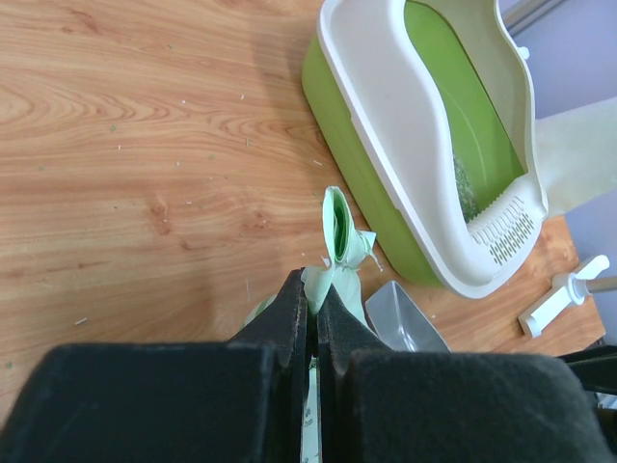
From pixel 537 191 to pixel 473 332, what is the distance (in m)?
0.204

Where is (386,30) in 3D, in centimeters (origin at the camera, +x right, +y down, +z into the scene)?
(6.3, -17.9, 32.6)

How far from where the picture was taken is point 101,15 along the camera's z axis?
329mm

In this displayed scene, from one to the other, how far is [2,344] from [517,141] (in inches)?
22.89

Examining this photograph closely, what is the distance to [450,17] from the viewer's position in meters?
0.500

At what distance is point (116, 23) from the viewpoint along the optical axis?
33.5 centimetres

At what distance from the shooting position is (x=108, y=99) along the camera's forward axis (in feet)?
1.025

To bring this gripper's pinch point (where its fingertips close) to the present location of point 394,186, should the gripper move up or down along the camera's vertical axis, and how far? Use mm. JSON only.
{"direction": "up", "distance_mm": 64}

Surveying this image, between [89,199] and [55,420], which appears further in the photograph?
[89,199]

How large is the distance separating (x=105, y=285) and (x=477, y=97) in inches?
20.52

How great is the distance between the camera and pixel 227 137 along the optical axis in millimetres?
367

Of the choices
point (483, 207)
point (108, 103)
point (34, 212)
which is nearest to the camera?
point (34, 212)

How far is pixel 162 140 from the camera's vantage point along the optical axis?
32.9 centimetres

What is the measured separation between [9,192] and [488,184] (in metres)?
0.561

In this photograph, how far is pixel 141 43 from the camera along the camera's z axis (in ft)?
1.125

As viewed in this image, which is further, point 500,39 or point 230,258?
point 500,39

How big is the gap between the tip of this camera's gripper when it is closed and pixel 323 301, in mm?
40

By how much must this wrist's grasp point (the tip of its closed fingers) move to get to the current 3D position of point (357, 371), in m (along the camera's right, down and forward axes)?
(0.005, -0.005, -0.113)

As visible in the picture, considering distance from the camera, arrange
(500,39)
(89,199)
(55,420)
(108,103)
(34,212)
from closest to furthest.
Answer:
(55,420) → (34,212) → (89,199) → (108,103) → (500,39)

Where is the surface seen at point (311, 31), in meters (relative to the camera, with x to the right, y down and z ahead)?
(-0.003, -0.262, 0.481)

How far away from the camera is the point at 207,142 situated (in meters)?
0.354

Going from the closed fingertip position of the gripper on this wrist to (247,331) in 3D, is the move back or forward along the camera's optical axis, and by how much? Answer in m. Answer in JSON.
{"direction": "back", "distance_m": 0.062}

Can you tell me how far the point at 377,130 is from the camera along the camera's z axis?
0.358 metres

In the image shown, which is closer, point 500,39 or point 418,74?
point 418,74

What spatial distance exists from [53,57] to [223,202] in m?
0.174

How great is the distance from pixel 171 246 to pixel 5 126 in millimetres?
142

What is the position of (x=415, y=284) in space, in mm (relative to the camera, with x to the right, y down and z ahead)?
(124, 60, 459)
